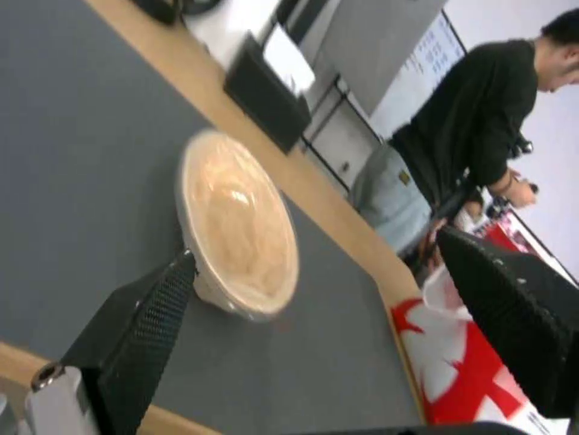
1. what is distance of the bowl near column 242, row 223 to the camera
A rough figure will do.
approx. 36 cm
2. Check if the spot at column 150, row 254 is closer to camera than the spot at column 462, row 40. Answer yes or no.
yes
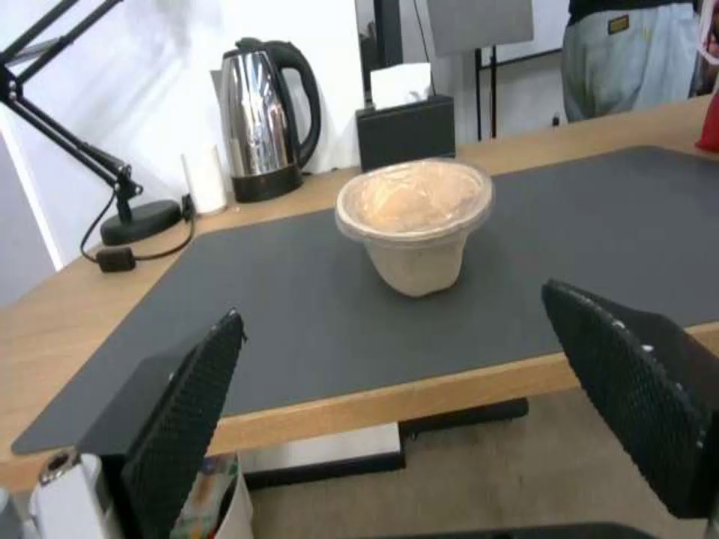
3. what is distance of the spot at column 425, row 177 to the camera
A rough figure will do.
approx. 42 cm
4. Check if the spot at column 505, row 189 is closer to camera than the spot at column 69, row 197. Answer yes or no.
yes
